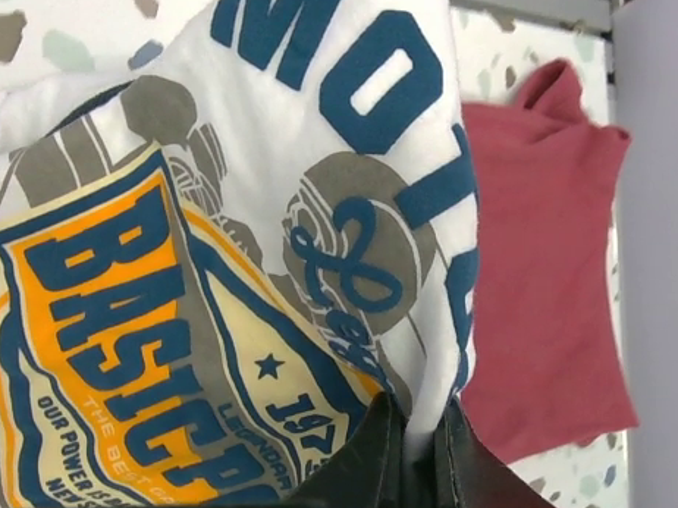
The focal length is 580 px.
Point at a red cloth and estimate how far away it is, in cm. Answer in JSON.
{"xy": [548, 389], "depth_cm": 33.6}
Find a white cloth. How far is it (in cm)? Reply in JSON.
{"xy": [188, 282], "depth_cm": 16.2}
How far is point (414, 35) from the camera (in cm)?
10.6
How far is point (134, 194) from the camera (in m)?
0.162
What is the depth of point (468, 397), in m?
0.303
